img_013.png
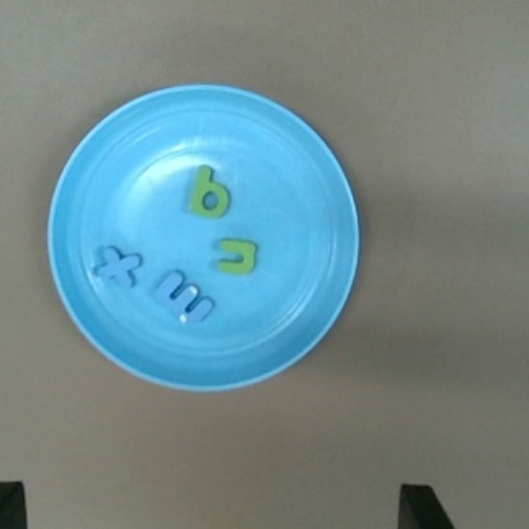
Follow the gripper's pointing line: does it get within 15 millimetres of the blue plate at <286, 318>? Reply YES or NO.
NO
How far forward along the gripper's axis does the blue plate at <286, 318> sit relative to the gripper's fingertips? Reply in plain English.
Along where the gripper points, the separation between its tips and the blue plate at <286, 318> is 275 millimetres.
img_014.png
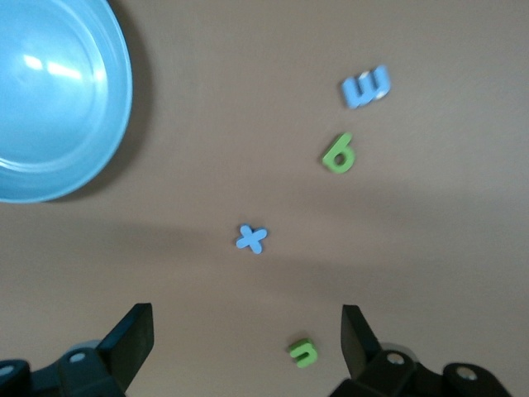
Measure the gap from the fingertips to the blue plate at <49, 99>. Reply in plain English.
The distance separating the blue plate at <49, 99> from the fingertips is 245 millimetres.
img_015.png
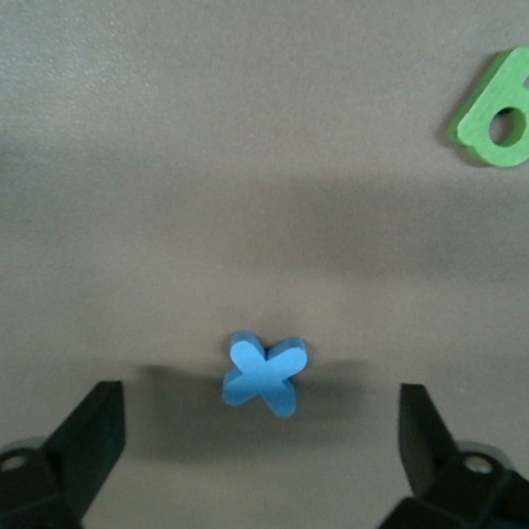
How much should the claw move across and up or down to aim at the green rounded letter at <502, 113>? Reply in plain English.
For a straight-on approach to the green rounded letter at <502, 113>, shift the end effector 74 millimetres right and 98 millimetres up.
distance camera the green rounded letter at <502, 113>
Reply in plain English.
From the look of it, the green rounded letter at <502, 113> is 151 millimetres from the camera.
